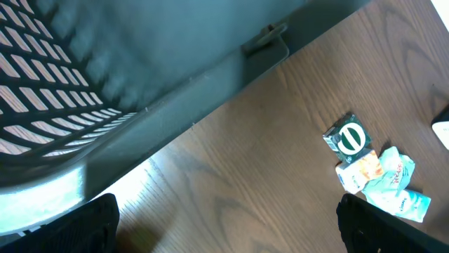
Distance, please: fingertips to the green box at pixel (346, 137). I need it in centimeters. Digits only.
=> 37
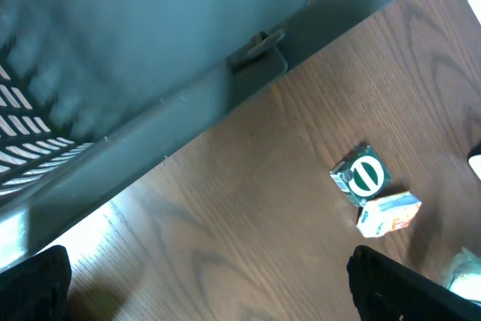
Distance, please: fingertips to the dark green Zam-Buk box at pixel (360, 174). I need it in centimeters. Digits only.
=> 37
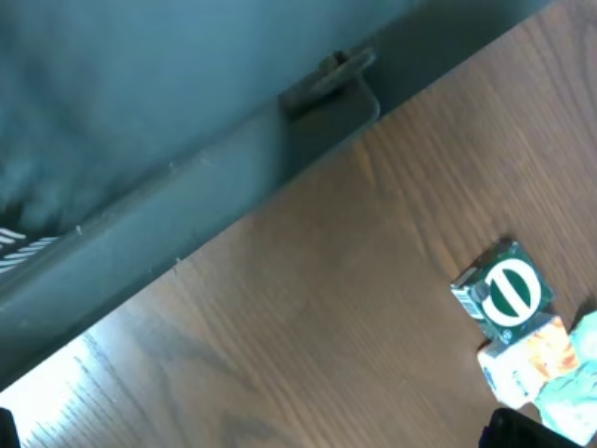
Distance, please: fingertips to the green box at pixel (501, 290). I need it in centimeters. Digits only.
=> 37
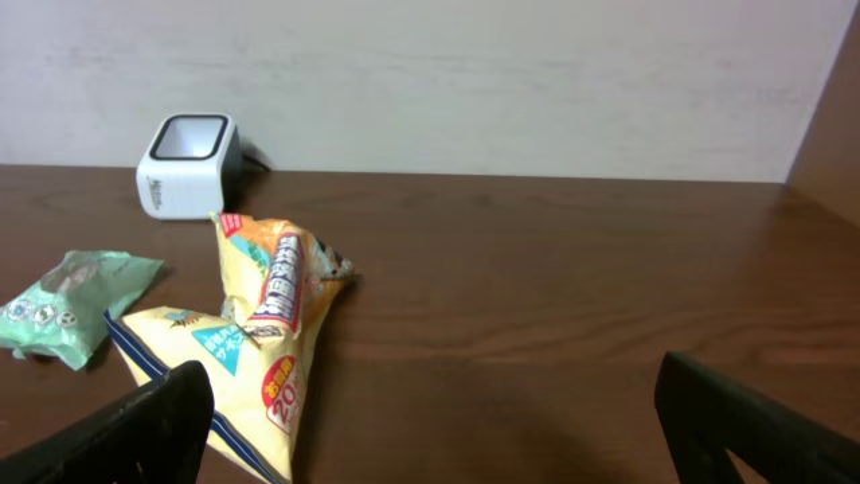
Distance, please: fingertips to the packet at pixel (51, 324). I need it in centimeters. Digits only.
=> 32
